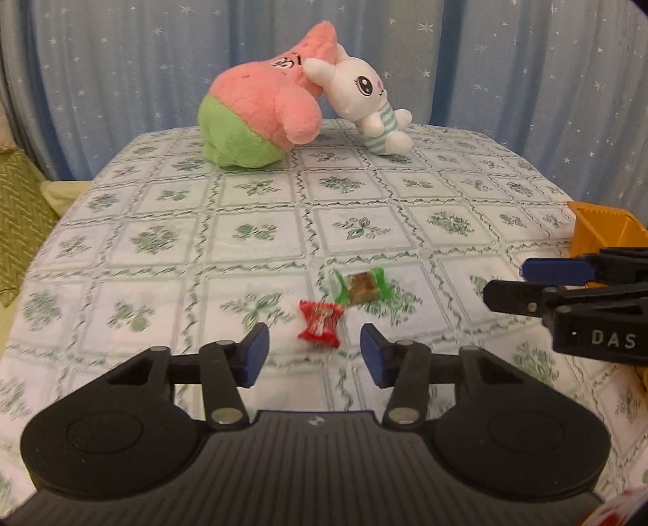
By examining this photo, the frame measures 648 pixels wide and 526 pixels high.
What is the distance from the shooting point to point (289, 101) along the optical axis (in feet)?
0.98

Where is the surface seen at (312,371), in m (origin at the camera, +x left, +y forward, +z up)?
(0.002, 0.177, -0.071)

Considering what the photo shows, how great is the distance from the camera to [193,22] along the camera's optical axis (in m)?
0.51

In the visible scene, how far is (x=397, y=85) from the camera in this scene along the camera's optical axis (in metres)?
0.55

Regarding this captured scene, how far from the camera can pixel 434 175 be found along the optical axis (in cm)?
38.3

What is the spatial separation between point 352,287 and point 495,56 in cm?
69.6

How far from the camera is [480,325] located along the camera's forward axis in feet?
0.67

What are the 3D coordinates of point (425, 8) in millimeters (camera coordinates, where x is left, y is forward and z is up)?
(-215, 414, 485)

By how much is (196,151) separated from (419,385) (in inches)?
17.36

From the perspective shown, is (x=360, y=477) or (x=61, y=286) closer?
(x=360, y=477)

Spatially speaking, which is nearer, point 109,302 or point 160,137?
point 109,302

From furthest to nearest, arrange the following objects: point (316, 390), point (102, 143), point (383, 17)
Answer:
point (102, 143) → point (383, 17) → point (316, 390)

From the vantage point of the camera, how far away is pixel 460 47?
52.3cm

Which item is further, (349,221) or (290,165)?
(290,165)

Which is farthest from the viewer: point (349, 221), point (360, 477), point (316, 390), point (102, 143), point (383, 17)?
point (102, 143)

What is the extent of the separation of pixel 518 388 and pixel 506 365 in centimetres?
1.6

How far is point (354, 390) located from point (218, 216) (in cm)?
20.6

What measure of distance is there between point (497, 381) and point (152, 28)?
86.3 centimetres

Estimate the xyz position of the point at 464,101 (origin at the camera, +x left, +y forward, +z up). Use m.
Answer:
(-0.363, 0.606, 0.379)

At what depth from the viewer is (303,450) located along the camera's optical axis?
0.05 m

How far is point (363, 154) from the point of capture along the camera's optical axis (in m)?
0.42

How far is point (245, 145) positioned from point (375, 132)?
0.18m

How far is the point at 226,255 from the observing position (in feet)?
0.81
